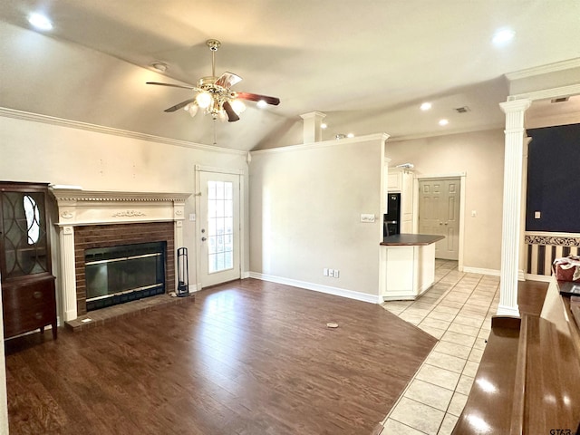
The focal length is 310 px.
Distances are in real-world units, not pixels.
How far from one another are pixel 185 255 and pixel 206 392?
2890mm

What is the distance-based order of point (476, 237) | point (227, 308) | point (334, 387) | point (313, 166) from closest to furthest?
point (334, 387)
point (227, 308)
point (313, 166)
point (476, 237)

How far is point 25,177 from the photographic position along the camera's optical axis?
3490 millimetres

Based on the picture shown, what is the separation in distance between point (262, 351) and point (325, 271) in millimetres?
2303

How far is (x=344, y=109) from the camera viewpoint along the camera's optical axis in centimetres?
506

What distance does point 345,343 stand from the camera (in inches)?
132

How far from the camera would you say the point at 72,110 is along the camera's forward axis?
3686mm

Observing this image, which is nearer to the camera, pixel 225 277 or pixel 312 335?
pixel 312 335

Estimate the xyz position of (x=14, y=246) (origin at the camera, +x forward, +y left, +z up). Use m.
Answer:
(3.22, 2.90, -0.30)

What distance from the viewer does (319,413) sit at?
2.26 meters

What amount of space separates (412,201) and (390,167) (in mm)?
1018

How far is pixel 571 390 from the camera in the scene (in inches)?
44.5

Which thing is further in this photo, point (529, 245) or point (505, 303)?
point (529, 245)

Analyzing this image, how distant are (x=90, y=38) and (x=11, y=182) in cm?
165

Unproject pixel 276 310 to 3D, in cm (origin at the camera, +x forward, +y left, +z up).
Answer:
(440, 19, -134)

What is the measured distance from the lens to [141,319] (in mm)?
4039

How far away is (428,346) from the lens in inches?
128

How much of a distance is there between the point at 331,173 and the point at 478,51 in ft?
8.23

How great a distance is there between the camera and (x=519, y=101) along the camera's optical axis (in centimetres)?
363

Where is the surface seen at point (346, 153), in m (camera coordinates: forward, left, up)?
(4.88, -0.90, 1.02)

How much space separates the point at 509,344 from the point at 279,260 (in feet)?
14.3

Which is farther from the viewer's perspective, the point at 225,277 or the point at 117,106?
the point at 225,277

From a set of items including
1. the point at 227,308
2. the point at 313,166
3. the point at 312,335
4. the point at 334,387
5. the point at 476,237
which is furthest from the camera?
the point at 476,237
